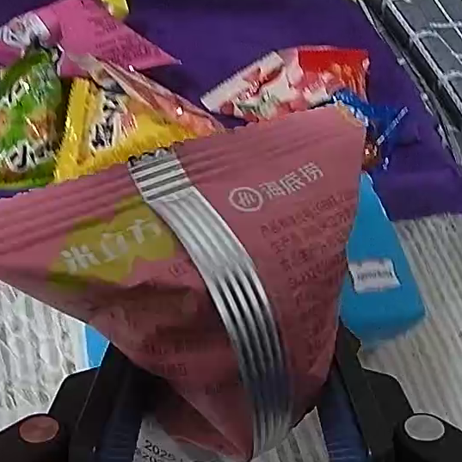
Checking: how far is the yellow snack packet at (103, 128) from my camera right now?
10.4 inches.

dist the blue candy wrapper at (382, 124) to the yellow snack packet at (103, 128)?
7.2 inches.

